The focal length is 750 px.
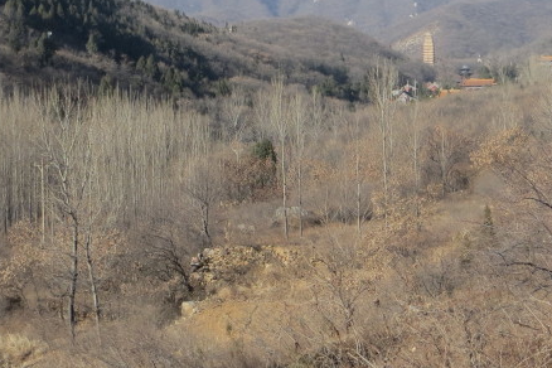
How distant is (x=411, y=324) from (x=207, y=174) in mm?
28866

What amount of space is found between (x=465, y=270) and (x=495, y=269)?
17.0 ft

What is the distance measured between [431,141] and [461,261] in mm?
27891

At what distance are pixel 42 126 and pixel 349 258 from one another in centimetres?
1774

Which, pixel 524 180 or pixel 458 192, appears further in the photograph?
pixel 458 192

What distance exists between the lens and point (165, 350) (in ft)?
43.4

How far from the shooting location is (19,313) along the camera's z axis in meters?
26.7

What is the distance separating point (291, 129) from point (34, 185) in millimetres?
17799

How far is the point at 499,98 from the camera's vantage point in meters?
59.9

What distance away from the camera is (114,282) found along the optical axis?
27.3m

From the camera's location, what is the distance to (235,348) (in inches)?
527

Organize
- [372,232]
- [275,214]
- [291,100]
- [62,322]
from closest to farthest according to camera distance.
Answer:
[62,322] → [372,232] → [275,214] → [291,100]

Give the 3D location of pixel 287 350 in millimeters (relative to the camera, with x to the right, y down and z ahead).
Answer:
(189, 2776, 12808)

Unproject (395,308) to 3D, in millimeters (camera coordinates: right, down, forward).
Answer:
(2087, 2171, 13534)

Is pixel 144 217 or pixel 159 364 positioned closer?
pixel 159 364

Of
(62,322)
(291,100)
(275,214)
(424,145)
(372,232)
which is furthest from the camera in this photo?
(291,100)

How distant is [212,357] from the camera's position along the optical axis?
45.1ft

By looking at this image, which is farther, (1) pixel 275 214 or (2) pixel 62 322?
(1) pixel 275 214

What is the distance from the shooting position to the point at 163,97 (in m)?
62.4

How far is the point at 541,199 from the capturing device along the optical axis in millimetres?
10093

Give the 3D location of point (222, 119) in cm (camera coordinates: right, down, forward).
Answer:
(-439, -532, 6115)

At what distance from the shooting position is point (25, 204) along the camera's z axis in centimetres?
3851

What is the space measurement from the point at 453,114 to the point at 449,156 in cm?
1439
